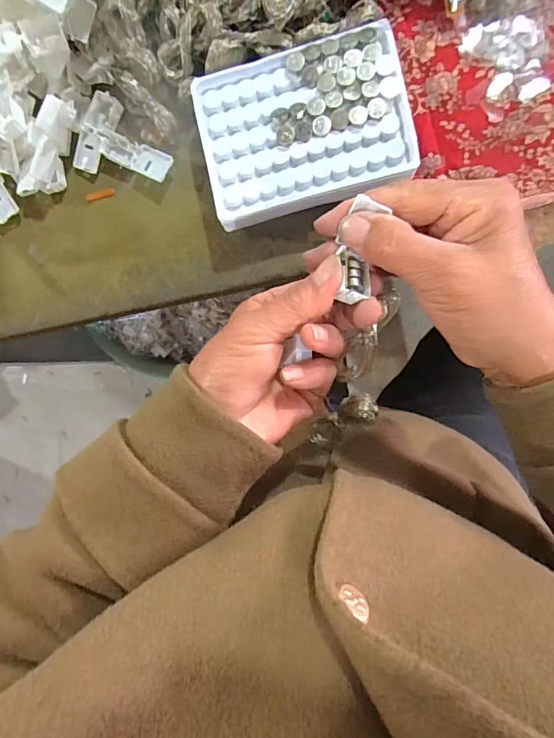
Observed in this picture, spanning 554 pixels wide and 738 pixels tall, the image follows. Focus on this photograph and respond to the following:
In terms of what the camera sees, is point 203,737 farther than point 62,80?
No

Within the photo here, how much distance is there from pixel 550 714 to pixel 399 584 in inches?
2.39

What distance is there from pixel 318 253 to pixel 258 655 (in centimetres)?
18.0

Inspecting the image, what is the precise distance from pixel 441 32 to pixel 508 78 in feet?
0.17

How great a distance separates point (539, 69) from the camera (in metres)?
0.28

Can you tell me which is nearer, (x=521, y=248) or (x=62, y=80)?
(x=521, y=248)

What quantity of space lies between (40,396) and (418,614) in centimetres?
115.7

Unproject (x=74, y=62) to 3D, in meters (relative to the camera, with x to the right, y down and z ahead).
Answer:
(-0.143, -0.217, 0.323)

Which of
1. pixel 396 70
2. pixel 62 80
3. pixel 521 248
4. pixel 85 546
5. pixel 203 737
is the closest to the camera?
pixel 203 737

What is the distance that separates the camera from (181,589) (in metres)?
0.19

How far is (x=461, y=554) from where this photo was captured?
0.697ft

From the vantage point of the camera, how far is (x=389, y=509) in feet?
0.71

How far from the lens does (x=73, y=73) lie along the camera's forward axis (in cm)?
32.2

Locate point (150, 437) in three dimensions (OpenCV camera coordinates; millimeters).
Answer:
(-66, 36, 238)

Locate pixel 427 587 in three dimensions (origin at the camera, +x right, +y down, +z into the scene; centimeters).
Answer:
(6.2, 9.0, 18.8)

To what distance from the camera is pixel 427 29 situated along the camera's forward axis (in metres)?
0.28

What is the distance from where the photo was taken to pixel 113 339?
0.89 m

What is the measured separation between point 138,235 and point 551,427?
291 millimetres

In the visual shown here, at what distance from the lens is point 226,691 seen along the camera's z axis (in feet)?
0.52

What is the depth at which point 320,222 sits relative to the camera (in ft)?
0.78

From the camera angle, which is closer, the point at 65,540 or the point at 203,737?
the point at 203,737

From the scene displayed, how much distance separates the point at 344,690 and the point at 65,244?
331 mm

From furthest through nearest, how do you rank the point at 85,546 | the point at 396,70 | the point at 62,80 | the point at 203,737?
the point at 62,80 > the point at 396,70 > the point at 85,546 > the point at 203,737
